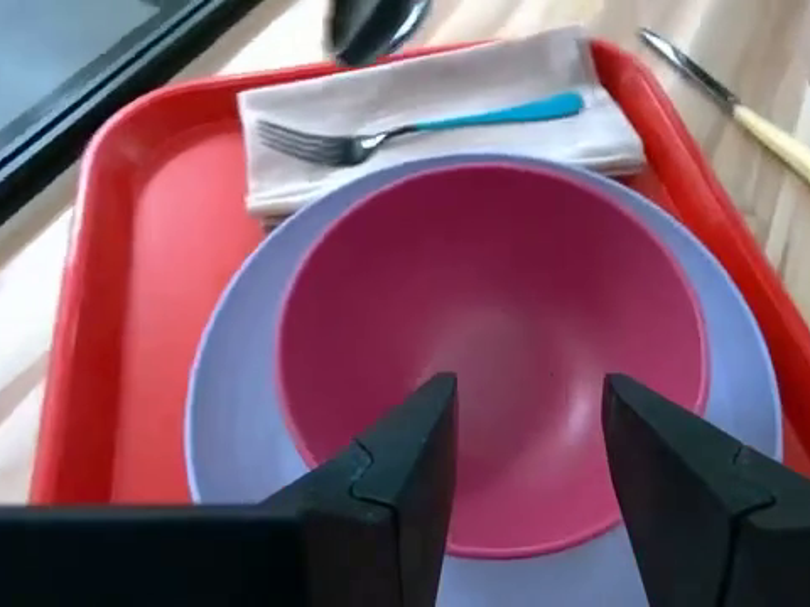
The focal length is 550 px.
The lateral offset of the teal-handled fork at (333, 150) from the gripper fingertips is 0.106 m to the left.
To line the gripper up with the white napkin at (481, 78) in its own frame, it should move 0.015 m to the left and 0.076 m up.
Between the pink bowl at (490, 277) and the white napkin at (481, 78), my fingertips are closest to the pink bowl.
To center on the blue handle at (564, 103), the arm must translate right.
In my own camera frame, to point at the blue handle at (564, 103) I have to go up.
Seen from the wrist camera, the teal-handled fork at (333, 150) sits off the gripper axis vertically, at 0.032 m up.
